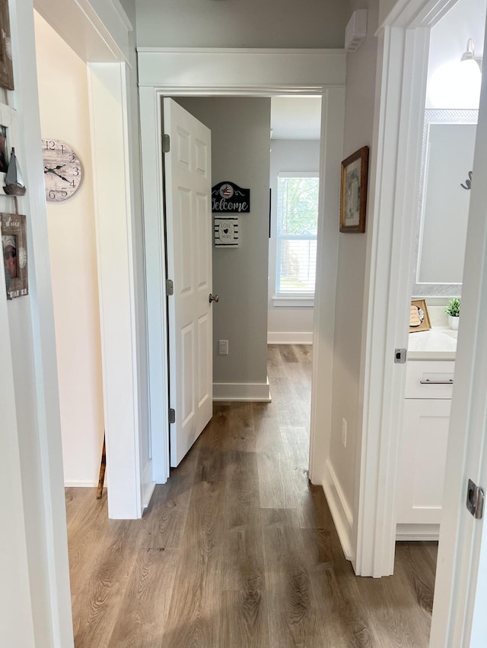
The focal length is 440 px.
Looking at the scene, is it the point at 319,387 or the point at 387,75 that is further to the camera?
the point at 319,387

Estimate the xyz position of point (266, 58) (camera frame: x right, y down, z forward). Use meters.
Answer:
(0.11, -1.30, 2.17)

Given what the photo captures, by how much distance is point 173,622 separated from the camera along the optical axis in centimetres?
163

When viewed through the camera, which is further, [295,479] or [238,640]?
[295,479]

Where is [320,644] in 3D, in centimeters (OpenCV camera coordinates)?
(27, 111, 154)

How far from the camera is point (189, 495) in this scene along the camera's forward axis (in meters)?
2.43

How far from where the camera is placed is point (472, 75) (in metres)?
2.16

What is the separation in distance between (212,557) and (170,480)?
2.26ft

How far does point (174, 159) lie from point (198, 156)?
425mm

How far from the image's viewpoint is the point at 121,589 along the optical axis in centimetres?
178

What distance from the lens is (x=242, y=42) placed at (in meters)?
2.18

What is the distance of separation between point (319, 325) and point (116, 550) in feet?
4.83

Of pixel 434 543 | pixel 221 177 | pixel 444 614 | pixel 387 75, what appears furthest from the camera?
pixel 221 177

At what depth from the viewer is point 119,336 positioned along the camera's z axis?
2.09 metres

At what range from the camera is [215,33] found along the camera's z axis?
7.11 ft

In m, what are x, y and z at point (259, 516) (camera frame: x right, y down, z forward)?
(0.08, 0.99, 2.26)

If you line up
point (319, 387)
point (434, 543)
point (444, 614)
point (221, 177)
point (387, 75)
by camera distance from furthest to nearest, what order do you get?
point (221, 177) → point (319, 387) → point (434, 543) → point (387, 75) → point (444, 614)

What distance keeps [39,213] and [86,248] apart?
4.11 ft

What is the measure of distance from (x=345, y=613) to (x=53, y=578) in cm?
111

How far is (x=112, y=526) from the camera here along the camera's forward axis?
216 cm

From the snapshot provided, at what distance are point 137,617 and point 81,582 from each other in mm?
316

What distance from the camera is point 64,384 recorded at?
239cm
